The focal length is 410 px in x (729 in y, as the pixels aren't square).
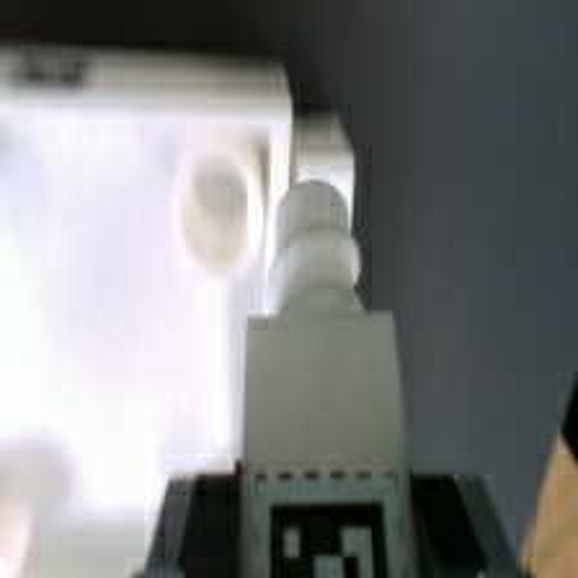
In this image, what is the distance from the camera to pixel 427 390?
235 millimetres

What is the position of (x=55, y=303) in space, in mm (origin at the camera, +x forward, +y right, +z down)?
(185, -108, 5)

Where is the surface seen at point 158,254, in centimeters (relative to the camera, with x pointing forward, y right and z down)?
(18.4, -6.1, -0.8)

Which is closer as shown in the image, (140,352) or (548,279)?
(140,352)

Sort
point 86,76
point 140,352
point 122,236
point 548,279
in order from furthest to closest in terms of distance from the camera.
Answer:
1. point 548,279
2. point 140,352
3. point 122,236
4. point 86,76

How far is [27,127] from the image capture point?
0.160 meters

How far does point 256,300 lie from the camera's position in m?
0.198

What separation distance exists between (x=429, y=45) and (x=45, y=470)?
22.3 centimetres

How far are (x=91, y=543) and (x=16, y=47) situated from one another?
0.158 metres

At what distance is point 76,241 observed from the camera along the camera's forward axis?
0.581ft

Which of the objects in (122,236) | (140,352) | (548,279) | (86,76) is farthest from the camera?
(548,279)

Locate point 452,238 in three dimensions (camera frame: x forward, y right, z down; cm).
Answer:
(20.5, 8.0, -1.3)

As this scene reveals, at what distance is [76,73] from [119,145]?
0.84 inches

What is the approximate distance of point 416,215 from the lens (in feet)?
0.648

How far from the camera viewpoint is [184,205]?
17.9 centimetres

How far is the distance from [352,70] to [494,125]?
0.071 meters

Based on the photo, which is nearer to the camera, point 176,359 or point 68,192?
point 68,192

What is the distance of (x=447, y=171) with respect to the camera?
19.3 centimetres

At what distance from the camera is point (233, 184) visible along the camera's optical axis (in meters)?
0.176

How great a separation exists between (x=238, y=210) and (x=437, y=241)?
9.9 cm

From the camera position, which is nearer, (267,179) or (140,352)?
(267,179)

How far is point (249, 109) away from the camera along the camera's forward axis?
0.160 m

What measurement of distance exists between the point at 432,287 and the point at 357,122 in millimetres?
68
